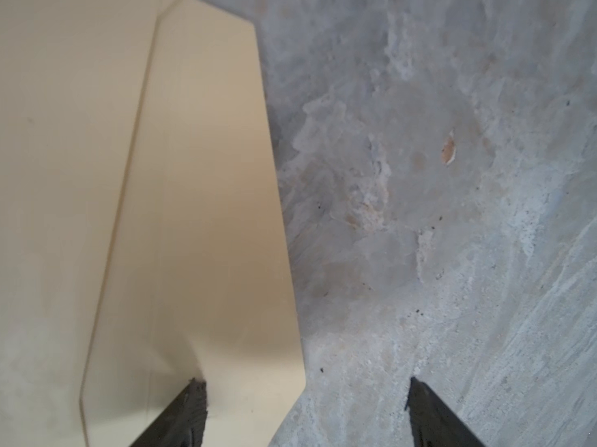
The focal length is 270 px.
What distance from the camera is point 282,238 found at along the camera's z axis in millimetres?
96

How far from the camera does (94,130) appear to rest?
0.071 metres

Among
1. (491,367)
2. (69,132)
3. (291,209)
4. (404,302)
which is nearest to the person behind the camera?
(69,132)

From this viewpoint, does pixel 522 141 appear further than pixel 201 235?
Yes

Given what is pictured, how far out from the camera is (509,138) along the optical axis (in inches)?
4.87

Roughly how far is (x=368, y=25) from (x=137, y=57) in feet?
0.221

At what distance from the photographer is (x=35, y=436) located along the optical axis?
0.081 m

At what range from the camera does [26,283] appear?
72 millimetres

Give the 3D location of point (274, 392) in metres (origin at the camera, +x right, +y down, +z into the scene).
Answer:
(-0.010, 0.066, 0.110)

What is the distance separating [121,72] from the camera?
71 millimetres

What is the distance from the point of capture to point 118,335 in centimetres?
8.3

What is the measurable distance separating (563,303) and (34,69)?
0.922 feet

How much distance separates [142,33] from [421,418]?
12.1 centimetres

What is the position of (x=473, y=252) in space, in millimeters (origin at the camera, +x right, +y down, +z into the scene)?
(88, 14, 134)

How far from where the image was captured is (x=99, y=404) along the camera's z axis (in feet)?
0.282

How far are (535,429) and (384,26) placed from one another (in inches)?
12.43

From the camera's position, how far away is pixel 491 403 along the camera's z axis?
0.180 meters

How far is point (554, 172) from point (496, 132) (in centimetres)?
5.3

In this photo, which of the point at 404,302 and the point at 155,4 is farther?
the point at 404,302

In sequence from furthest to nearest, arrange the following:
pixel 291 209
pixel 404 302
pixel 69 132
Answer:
pixel 404 302, pixel 291 209, pixel 69 132

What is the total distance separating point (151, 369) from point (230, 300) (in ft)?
0.108

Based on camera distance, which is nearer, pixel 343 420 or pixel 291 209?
pixel 291 209

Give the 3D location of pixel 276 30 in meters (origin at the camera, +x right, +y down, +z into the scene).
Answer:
(-0.006, -0.051, 0.081)
